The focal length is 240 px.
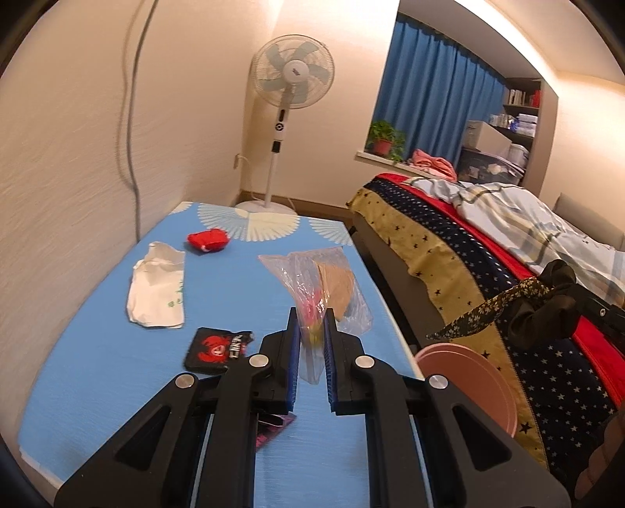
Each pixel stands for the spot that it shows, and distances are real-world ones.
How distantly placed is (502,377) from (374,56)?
71.16 inches

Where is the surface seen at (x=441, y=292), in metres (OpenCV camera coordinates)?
(0.328, 0.093, 0.548)

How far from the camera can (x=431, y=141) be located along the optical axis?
2.06m

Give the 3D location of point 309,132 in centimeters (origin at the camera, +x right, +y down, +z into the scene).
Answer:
(-2.6, -79.7, 142.3)

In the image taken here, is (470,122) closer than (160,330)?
No

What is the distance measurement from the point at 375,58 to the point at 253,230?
154.0 cm

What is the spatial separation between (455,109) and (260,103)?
204.3 centimetres

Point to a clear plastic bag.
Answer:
(324, 279)

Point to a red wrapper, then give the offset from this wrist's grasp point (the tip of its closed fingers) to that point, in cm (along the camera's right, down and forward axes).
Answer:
[207, 239], offset (-19.8, -6.4, 29.1)

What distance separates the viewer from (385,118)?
1.95m

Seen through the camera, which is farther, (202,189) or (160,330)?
(202,189)

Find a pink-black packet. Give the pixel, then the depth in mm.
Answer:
(270, 434), 177 mm

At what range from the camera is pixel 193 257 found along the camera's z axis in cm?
40.1

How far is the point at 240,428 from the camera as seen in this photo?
0.159 feet

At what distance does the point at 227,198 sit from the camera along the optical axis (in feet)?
3.97

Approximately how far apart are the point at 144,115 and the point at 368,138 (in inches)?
67.85

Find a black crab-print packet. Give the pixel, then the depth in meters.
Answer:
(217, 348), 0.250 meters

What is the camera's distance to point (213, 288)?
13.63 inches

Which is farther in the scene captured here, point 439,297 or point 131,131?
point 439,297

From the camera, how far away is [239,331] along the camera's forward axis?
28.8 centimetres

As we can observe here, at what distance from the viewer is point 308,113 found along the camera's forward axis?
135.5 cm

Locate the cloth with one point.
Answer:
[500, 306]

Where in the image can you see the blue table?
(117, 375)
